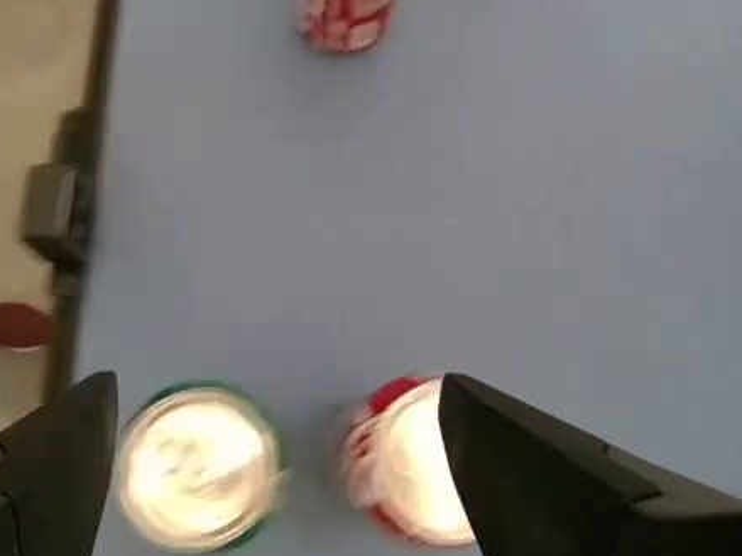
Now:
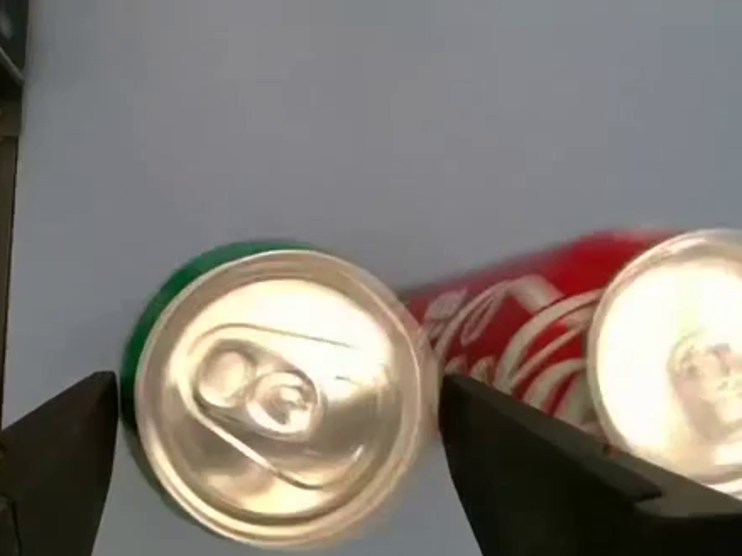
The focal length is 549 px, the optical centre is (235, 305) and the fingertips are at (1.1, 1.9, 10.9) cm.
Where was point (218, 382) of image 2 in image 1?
[164, 460]
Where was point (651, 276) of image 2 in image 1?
[419, 404]
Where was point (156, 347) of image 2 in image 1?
[129, 441]
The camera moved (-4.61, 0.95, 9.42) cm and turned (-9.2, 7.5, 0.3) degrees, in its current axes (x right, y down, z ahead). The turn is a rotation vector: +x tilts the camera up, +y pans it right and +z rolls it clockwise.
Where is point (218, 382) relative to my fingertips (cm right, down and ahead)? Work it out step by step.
Match in image 1: (164, 460)
Lens distortion: small
Without the rotation = (164, 460) rotated by (9.2, -7.5, -0.3) degrees = (93, 371)
Shift in x = 93 - 218 = -125 px
Pixels from centre = 93 - 235 = -142 px
Depth = (focal length * move right - pixels from centre * move ahead) / shift = (549 * (-4.61) - (-142) * 9.42) / (-125) = (-2530.89 - (-1337.64)) / (-125) = -1193.25 / (-125) = 9.5 cm
Right of the camera = (x - centre x) * depth / focal length = (218 - 235) * 9.5 / 549 = -0.3 cm
Down from the camera = (y - centre y) * depth / focal length = (382 - 305) * 9.5 / 549 = 1.3 cm
From the fingertips = (right, down, depth) - fingertips = (-0.3, 1.3, 9.5) - (1.1, 1.9, 10.9) = (-1.4, -0.6, -1.4) cm
Between the fingers? yes
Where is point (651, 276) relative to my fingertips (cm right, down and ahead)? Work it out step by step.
Match in image 1: (419, 404)
Lens distortion: small
Without the rotation = (419, 404) rotated by (9.2, -7.5, -0.3) degrees = (340, 312)
Shift in x = 340 - 651 = -311 px
Pixels from centre = 340 - 235 = 105 px
Depth = (focal length * move right - pixels from centre * move ahead) / shift = (549 * (-4.61) - 105 * 9.42) / (-311) = (-2530.89 - 989.1) / (-311) = -3519.99 / (-311) = 11.3 cm
Right of the camera = (x - centre x) * depth / focal length = (651 - 235) * 11.3 / 549 = 8.6 cm
Down from the camera = (y - centre y) * depth / focal length = (276 - 305) * 11.3 / 549 = -0.6 cm
From the fingertips = (right, down, depth) - fingertips = (8.6, -0.6, 11.3) - (1.1, 1.9, 10.9) = (7.5, -2.5, 0.4) cm
Between the fingers? no
